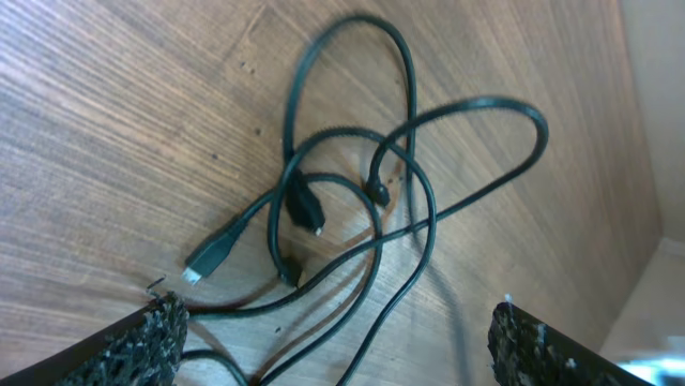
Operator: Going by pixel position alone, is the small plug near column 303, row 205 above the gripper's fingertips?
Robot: yes
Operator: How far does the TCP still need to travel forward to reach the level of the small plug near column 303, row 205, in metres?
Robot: roughly 0.122 metres
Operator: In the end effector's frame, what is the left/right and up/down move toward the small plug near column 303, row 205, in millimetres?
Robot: left 24 millimetres and down 30 millimetres
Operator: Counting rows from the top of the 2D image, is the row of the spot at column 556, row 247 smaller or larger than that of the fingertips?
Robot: smaller
